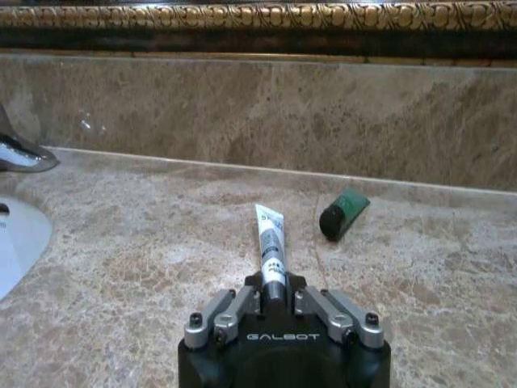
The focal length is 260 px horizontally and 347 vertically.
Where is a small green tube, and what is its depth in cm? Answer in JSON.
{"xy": [336, 218], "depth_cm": 27.9}
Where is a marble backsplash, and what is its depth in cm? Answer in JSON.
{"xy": [405, 123], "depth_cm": 35.6}
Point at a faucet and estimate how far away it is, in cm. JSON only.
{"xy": [20, 155], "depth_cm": 40.3}
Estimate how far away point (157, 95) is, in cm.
41.5
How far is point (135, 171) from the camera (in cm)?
41.1
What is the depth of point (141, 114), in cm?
42.9
